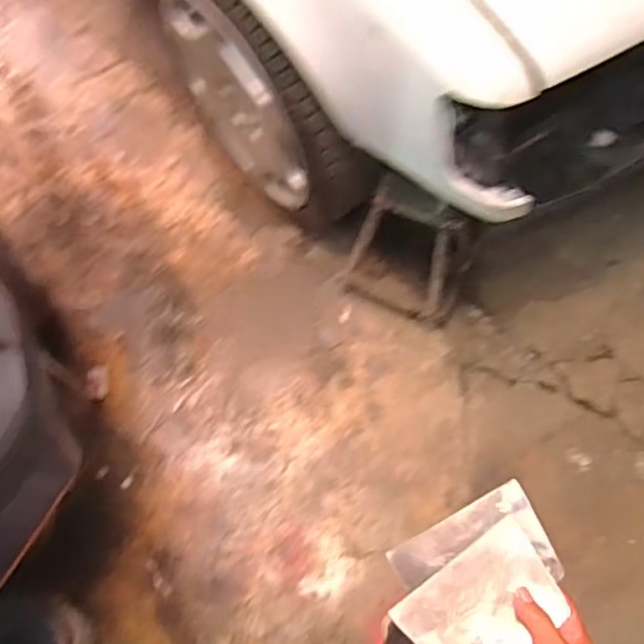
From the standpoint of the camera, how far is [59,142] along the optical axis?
1.832 meters

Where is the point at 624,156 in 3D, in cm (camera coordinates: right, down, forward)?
(59.2, -31.1, 123.6)

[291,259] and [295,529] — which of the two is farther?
[291,259]

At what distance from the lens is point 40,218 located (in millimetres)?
1721

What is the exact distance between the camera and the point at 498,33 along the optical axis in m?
0.933

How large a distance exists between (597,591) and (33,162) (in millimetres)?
1874

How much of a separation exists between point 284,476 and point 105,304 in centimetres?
64.8

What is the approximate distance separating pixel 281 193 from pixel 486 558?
128.2 cm

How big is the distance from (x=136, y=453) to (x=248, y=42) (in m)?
0.930

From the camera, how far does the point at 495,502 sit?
55.1 centimetres

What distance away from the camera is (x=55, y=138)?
183.6cm

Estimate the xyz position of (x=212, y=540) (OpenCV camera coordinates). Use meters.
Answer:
(-0.263, 0.533, 1.414)

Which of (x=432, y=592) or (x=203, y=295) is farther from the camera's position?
(x=203, y=295)

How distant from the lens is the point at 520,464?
146.9cm

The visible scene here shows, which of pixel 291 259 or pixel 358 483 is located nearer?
pixel 358 483

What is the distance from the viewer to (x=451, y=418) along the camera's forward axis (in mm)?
1513

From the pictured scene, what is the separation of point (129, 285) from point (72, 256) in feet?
0.553

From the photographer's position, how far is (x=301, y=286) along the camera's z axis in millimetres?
1598

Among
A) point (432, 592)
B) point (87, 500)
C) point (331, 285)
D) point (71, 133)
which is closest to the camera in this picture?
point (432, 592)

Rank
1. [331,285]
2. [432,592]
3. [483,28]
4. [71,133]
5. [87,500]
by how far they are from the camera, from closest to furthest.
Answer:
[432,592] < [483,28] < [87,500] < [331,285] < [71,133]

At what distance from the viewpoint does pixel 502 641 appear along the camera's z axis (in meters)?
0.485

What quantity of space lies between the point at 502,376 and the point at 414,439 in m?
0.281

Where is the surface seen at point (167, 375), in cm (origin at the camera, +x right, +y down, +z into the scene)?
(-39.1, 15.0, 157.4)
